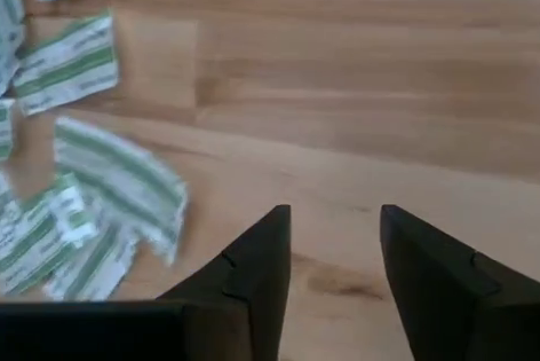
- Considering only vertical motion in the image, which direction moves the gripper toward the green-and-white strip sachet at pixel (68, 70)?
- up
- For the green-and-white strip sachet to come in line with the fixed gripper, does it have to move right? Return a boolean.
- true
